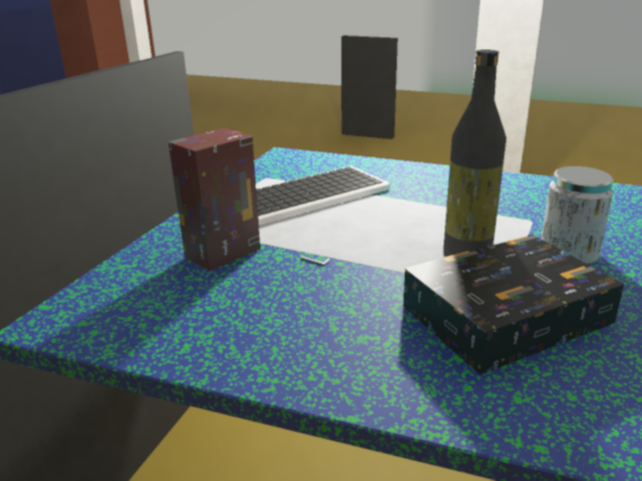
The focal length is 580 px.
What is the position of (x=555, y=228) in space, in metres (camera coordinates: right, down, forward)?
(0.344, -0.017, 0.838)

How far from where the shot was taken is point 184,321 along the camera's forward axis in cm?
74.5

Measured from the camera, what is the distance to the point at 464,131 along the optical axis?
784 mm

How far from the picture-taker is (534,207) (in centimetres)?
104.4

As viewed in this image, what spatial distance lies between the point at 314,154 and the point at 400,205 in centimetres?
34.8

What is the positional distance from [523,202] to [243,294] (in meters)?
0.568

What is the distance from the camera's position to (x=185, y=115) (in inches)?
56.28

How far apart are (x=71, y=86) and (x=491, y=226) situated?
78.4cm

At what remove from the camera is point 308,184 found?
1119mm

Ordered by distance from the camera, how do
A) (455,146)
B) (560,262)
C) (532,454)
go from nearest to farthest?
(532,454) → (560,262) → (455,146)

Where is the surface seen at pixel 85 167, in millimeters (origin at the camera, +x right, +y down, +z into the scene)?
(-448, -139, 1148)

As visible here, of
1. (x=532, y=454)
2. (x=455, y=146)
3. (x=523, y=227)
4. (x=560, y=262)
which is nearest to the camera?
(x=532, y=454)

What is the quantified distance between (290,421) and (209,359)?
0.427 feet

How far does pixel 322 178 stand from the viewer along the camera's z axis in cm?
114.8

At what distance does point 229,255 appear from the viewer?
34.41 inches

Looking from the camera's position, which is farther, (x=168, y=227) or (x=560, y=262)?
(x=168, y=227)

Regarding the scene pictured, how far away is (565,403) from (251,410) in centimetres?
32.5

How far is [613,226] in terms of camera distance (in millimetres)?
965

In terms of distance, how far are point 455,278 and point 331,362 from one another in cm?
18.5

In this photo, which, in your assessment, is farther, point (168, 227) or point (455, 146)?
point (168, 227)

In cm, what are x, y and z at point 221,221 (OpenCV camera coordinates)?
(-14.2, -2.7, 84.4)

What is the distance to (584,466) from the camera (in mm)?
514
